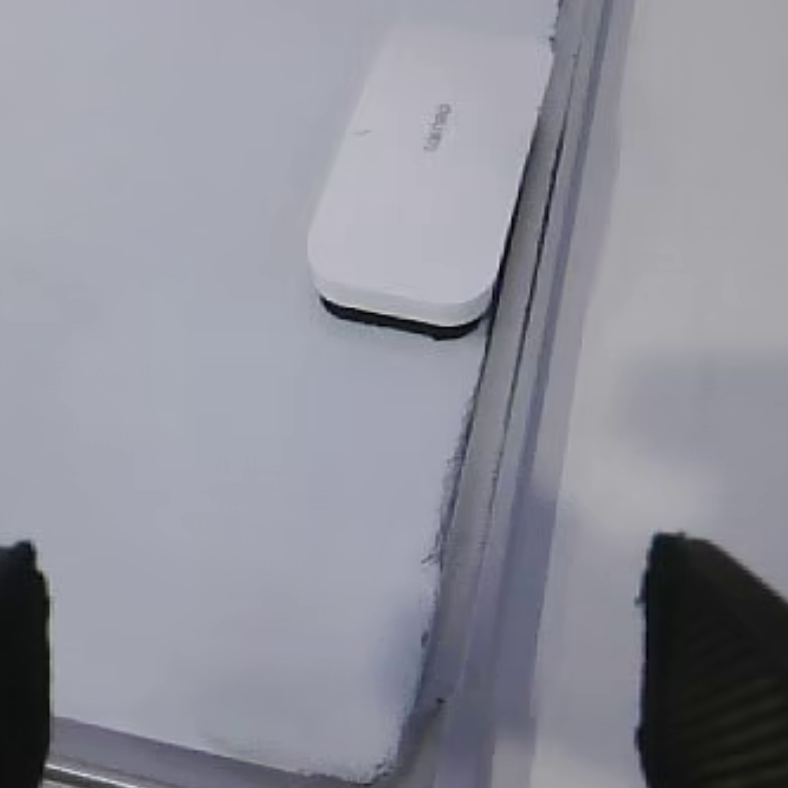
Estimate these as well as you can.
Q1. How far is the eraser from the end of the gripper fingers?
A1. Around 27.5 centimetres.

